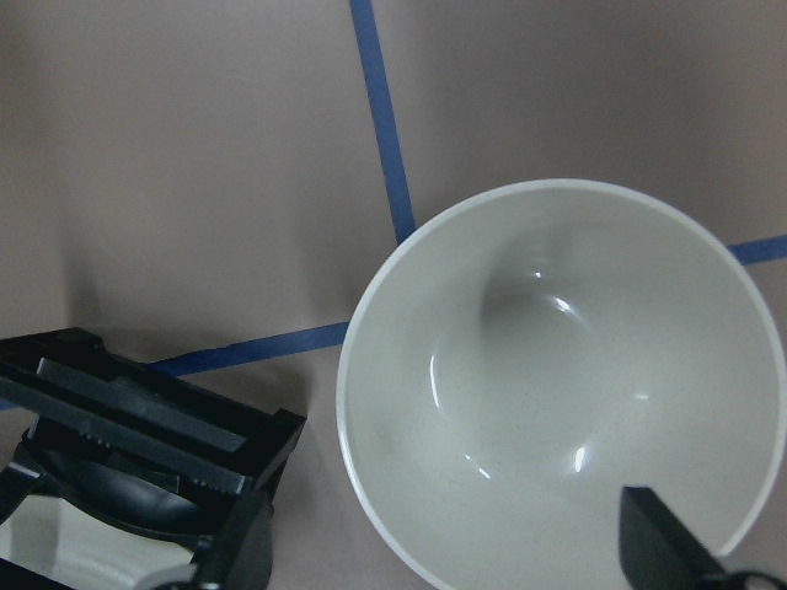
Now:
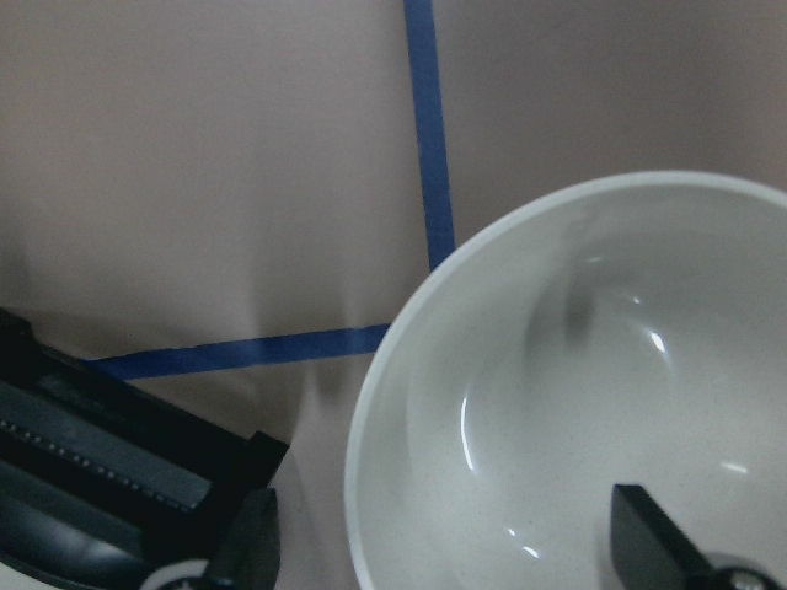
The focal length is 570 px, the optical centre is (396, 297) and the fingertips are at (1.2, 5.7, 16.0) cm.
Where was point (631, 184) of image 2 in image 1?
[532, 189]
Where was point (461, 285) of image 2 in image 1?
[416, 275]
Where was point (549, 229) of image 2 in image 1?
[478, 228]
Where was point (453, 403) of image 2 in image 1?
[425, 369]
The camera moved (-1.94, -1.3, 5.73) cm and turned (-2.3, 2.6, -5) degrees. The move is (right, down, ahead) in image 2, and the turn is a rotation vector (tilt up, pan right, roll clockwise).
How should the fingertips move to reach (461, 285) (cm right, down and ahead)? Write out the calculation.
Match in image 1: (416, 275)
Lens distortion: small
With the camera's turn undone = (416, 275) rotated by (2.3, -2.6, 5) degrees = (393, 253)
Disparity in x = 393 - 461 = -68 px
Pixels from centre = 393 - 396 = -3 px
Depth = (focal length · move right - pixels from centre · move ahead) / disparity = (570 · (-1.94) - (-3) · 5.73) / (-68) = (-1105.8 - (-17.19)) / (-68) = -1088.61 / (-68) = 16.0 cm
Right of the camera = (x - centre x) · depth / focal length = (461 - 396) · 16.0 / 570 = 1.8 cm
Down from the camera = (y - centre y) · depth / focal length = (285 - 297) · 16.0 / 570 = -0.3 cm
Offset = (right, down, depth) - fingertips = (1.8, -0.3, 16.0) - (1.2, 5.7, 16.0) = (0.6, -6.0, 0.0) cm
Between the fingers? no
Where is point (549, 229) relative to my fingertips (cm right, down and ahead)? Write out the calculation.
Match in image 1: (478, 228)
Lens distortion: small
With the camera's turn undone = (478, 228) rotated by (2.3, -2.6, 5) degrees = (459, 211)
Disparity in x = 459 - 549 = -90 px
Pixels from centre = 459 - 396 = 63 px
Depth = (focal length · move right - pixels from centre · move ahead) / disparity = (570 · (-1.94) - 63 · 5.73) / (-90) = (-1105.8 - 360.99) / (-90) = -1466.79 / (-90) = 16.3 cm
Right of the camera = (x - centre x) · depth / focal length = (549 - 396) · 16.3 / 570 = 4.4 cm
Down from the camera = (y - centre y) · depth / focal length = (229 - 297) · 16.3 / 570 = -1.9 cm
Offset = (right, down, depth) - fingertips = (4.4, -1.9, 16.3) - (1.2, 5.7, 16.0) = (3.2, -7.6, 0.3) cm
Between the fingers? no
